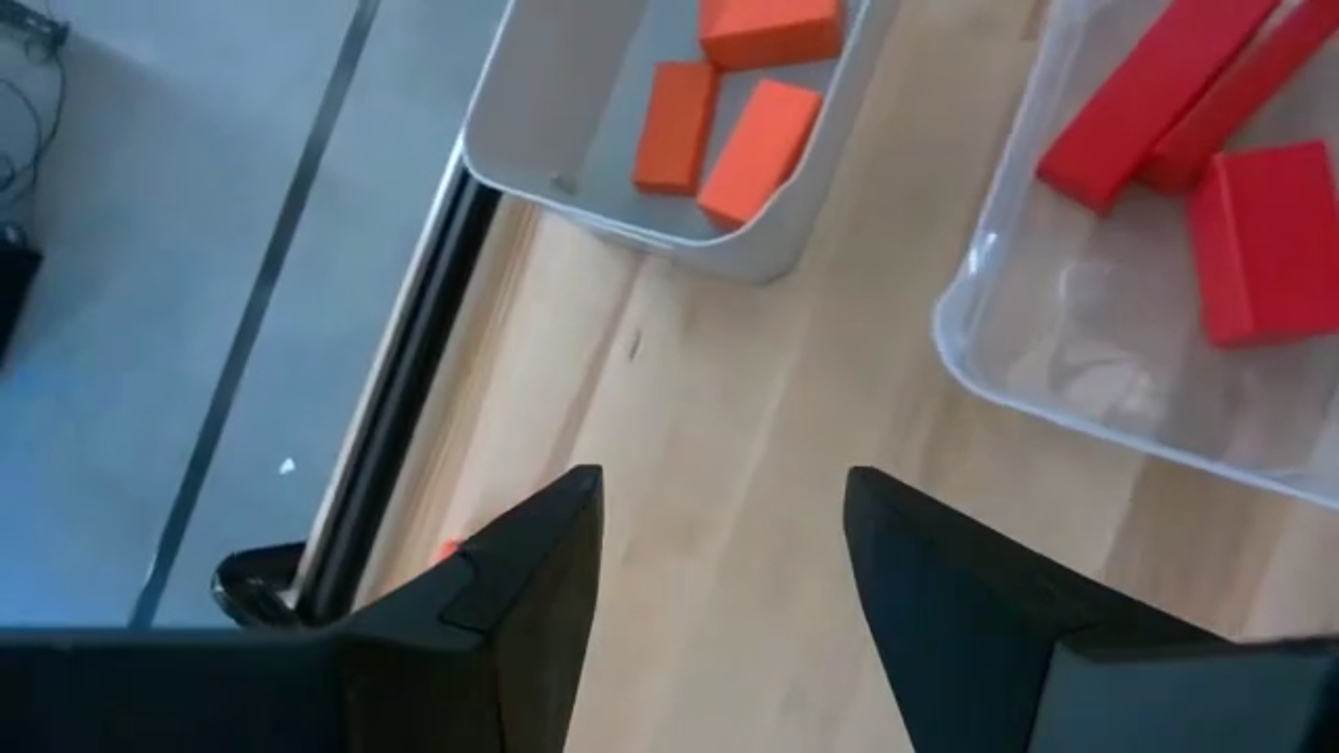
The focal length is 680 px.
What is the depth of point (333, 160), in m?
1.639
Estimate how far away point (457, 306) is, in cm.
36.7
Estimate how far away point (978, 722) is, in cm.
7.2
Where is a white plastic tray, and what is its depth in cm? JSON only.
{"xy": [578, 49], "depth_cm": 31.8}
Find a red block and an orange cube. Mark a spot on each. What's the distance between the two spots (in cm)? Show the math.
Red block: pixel (1201, 32), depth ≈ 23.9 cm
Orange cube: pixel (768, 137), depth ≈ 28.3 cm
Gap in the image plane ≈ 15.0 cm
Depth gap = 28.3 - 23.9 = 4.4 cm
Total distance = sqrt(gap in the image plane^2 + depth gap^2) = sqrt(15.0^2 + 4.4^2) = 15.6 cm
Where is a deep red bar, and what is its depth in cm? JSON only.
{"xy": [1277, 59], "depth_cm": 22.8}
